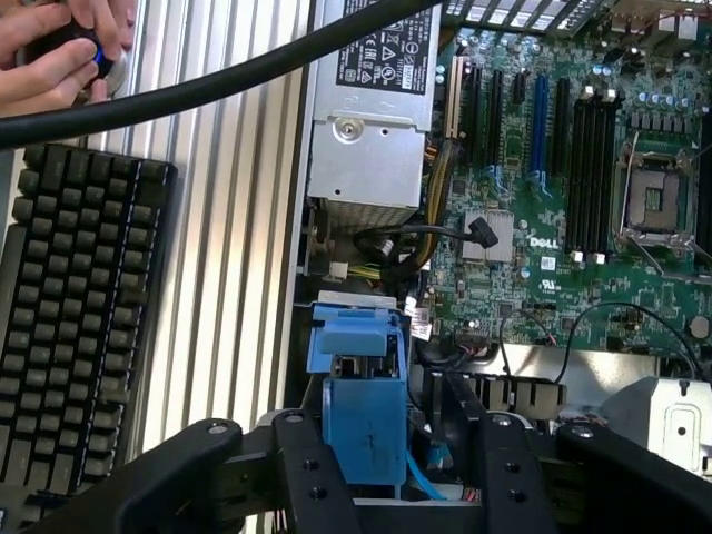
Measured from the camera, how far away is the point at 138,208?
372 mm

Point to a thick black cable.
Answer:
(223, 85)

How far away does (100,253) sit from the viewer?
36.8 cm

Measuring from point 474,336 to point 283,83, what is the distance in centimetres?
29.6

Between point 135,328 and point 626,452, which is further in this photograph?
point 135,328

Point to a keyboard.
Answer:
[77, 335]

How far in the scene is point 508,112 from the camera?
0.404m

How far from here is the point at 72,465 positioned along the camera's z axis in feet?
1.178

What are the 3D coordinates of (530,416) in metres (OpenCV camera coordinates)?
(0.127, 0.106, 0.317)

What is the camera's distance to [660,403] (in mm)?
316

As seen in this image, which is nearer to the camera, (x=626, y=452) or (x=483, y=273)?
(x=626, y=452)

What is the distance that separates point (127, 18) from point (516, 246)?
0.420m

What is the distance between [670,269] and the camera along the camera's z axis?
40.6 cm

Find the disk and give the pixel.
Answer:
[363,411]

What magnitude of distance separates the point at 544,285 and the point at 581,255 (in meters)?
0.041

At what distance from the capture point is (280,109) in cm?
41.5

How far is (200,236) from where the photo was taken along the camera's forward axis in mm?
406

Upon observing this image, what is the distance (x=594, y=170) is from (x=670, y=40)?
0.134 m

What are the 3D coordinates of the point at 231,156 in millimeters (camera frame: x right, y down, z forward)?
(-116, -109, 410)

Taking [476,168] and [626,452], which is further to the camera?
[476,168]
